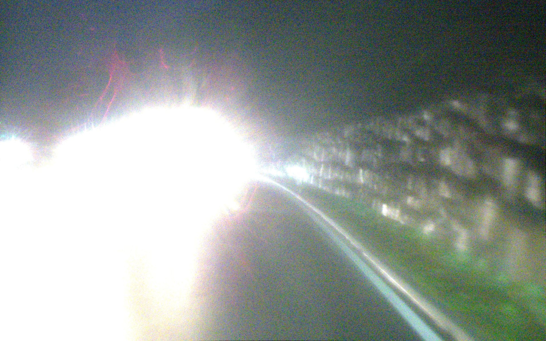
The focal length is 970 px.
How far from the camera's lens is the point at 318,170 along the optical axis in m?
42.0

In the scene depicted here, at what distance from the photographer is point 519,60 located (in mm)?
26404

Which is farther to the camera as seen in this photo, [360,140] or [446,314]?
[360,140]

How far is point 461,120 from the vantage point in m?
14.5

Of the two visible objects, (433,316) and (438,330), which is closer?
(438,330)

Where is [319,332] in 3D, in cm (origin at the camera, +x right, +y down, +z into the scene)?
(41, 140, 835)

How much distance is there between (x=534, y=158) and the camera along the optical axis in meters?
9.96

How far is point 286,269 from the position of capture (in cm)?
1304

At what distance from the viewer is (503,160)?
36.8 ft

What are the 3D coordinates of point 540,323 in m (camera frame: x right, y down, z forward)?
(2.20, 1.27, 7.96)

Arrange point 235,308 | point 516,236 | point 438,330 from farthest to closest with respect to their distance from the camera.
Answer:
1. point 516,236
2. point 235,308
3. point 438,330

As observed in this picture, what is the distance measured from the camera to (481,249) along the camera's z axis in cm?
1181

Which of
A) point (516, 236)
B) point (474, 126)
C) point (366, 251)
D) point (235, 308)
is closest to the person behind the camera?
point (235, 308)

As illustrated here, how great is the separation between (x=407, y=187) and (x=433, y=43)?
20851mm

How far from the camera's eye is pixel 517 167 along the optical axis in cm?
1077

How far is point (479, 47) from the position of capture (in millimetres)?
31185

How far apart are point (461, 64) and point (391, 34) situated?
860 inches

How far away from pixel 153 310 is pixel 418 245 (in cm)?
595

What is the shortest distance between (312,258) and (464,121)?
9.91 feet

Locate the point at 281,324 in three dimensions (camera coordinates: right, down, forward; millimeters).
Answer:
(90, 1409, 8788)

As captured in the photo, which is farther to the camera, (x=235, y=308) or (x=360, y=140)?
(x=360, y=140)

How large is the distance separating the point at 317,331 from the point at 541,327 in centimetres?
189

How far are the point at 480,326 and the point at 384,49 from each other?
4775 centimetres
